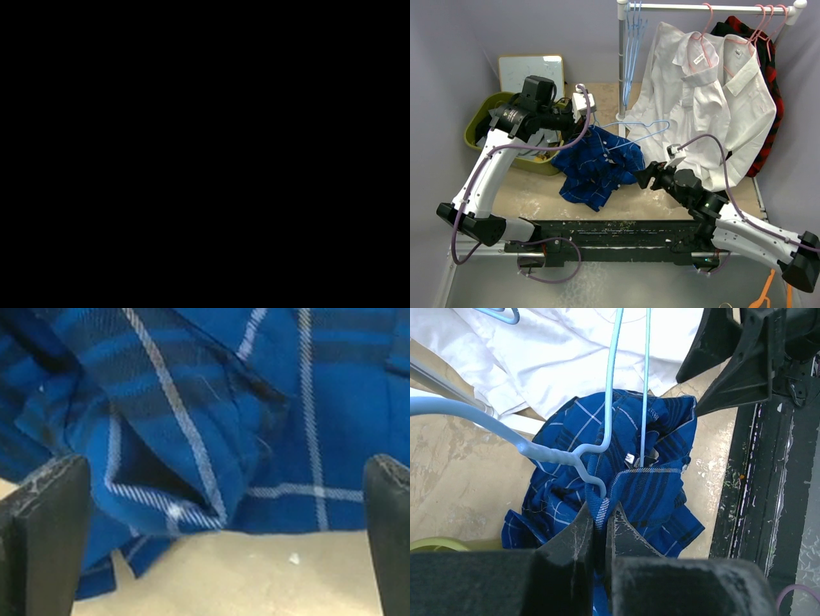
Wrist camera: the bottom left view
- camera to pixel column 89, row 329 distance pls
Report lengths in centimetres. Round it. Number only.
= 15
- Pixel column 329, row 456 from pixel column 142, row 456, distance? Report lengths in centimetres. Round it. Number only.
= 6
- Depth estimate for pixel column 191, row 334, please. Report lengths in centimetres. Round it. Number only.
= 16
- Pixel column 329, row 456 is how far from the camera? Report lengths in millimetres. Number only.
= 198
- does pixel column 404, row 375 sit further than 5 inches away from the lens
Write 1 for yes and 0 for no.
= 1
